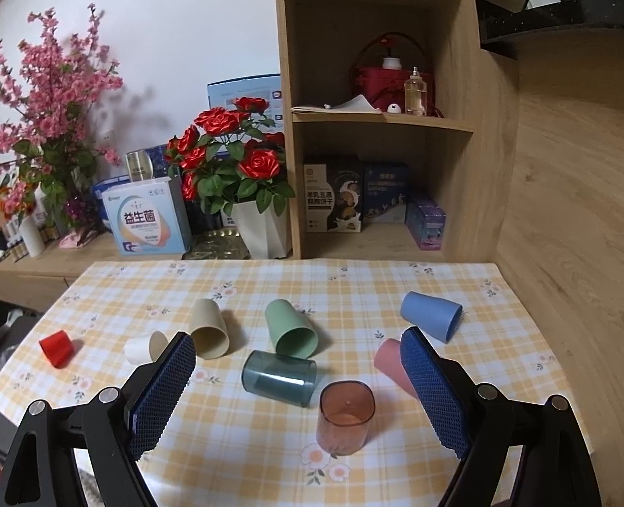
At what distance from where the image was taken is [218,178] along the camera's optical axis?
55.2cm

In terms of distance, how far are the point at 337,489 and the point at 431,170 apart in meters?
0.877

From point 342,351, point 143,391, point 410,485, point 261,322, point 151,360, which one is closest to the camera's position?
point 143,391

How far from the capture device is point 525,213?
534mm

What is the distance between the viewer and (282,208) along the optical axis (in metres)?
0.609

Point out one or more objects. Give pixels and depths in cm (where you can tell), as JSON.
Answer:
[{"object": "checked tablecloth", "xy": [253, 453], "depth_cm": 30.5}, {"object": "clear orange-brown cup", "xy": [345, 418]}]

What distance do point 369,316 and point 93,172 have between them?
4.149ft

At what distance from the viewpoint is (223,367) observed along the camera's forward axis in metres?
0.436

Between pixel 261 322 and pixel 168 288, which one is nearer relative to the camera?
pixel 261 322

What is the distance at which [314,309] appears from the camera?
565 mm

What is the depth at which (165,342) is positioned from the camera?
0.440 m

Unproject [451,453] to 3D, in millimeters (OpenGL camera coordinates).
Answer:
(194, -268, -285)

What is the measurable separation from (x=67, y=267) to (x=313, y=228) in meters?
0.951

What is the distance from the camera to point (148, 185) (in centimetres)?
72.6

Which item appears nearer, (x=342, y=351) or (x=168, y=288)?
(x=342, y=351)

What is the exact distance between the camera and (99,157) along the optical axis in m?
0.958

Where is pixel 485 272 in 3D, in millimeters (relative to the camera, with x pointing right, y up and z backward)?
(457, -48, -653)

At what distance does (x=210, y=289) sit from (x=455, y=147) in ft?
2.323
